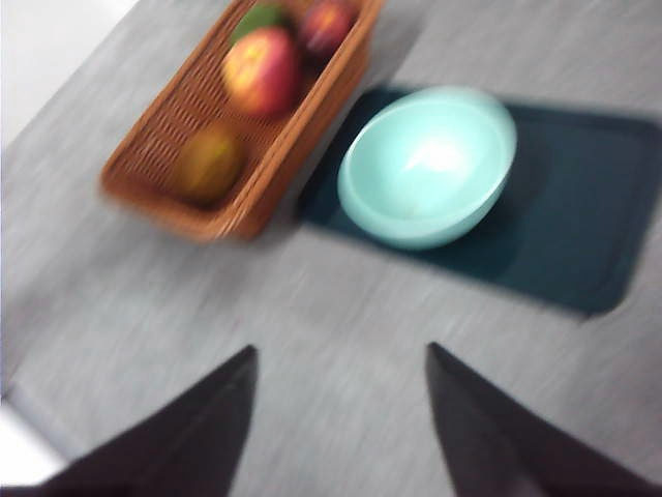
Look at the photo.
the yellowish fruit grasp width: 2 in
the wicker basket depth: 20 in
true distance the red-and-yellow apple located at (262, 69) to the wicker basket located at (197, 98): 4 in
